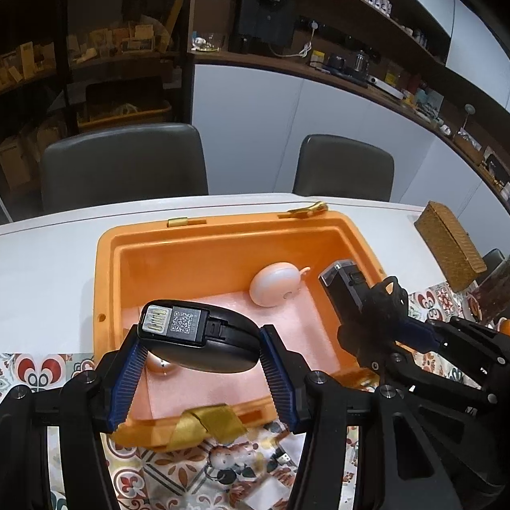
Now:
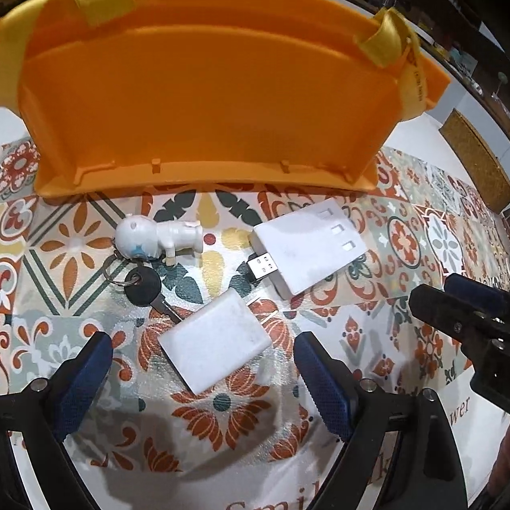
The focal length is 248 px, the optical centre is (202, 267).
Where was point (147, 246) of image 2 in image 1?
[231, 466]
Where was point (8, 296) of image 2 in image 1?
[141, 489]
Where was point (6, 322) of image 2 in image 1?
[145, 502]
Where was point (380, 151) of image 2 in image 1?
hidden
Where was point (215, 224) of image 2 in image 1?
[257, 437]
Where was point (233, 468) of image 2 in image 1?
out of view
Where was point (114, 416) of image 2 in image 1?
out of view
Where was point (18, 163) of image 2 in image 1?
hidden
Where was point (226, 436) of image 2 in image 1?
out of view
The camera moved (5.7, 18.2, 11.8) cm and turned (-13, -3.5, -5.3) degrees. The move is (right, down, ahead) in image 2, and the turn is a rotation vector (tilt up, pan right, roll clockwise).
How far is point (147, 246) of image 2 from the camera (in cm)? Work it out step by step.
Same point in image 1: (231, 466)
Lens distortion: too large to triangulate
Depth ~ 13.3 cm
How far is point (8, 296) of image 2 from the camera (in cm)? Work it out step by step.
Same point in image 1: (141, 489)
Lens distortion: too large to triangulate
Depth ~ 13.5 cm
